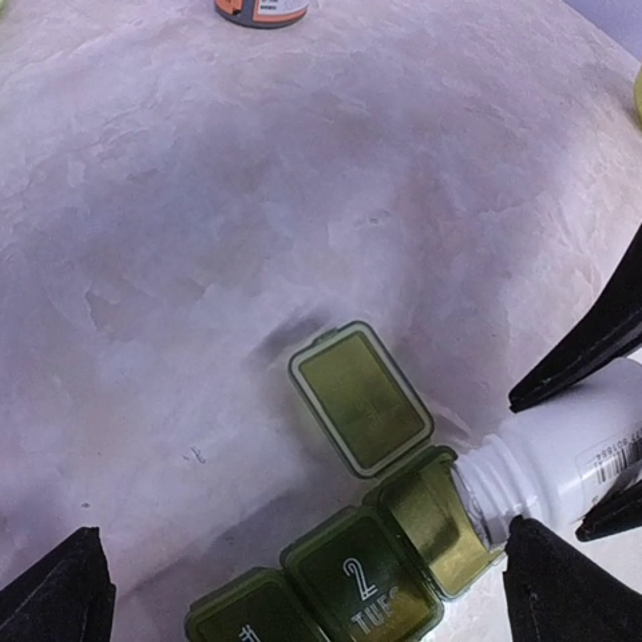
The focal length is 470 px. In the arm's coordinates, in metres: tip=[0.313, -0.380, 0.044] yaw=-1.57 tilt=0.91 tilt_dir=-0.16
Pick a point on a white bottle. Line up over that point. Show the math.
White bottle: pixel (587, 455)
Spot straight below the gripper: (296, 553)
Error right in the picture ≈ 0.059 m
Error up in the picture ≈ 0.015 m
Picture right, in the arm's axes = (cos(yaw), sin(yaw)) = (cos(-1.57), sin(-1.57)) = (0.001, -1.000)
Picture up, in the arm's axes = (-sin(yaw), cos(yaw)) = (1.000, 0.001)
Move = error right · picture right + error up · picture up = 0.059 · (0.001, -1.000) + 0.015 · (1.000, 0.001) = (0.015, -0.059) m
Target = tip + move = (0.313, -0.380) + (0.015, -0.059) = (0.328, -0.439) m
Distance to move = √(0.015² + (-0.059)²) = 0.061 m
Lined up before moving (within 0.02 m)? 0.061 ≥ 0.02, so no
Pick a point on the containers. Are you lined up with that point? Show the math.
Containers: pixel (360, 589)
Spot straight below the gripper: (296, 553)
Error right in the picture ≈ 0.016 m
Error up in the picture ≈ -0.010 m
Picture right, in the arm's axes = (cos(yaw), sin(yaw)) = (cos(-1.57), sin(-1.57)) = (0.001, -1.000)
Picture up, in the arm's axes = (-sin(yaw), cos(yaw)) = (1.000, 0.001)
Move = error right · picture right + error up · picture up = 0.016 · (0.001, -1.000) + (-0.010) · (1.000, 0.001) = (-0.010, -0.016) m
Target = tip + move = (0.313, -0.380) + (-0.010, -0.016) = (0.303, -0.396) m
Distance to move = √((-0.010)² + (-0.016)²) = 0.019 m
Lined up (within 0.02 m)? 0.019 < 0.02, so yes
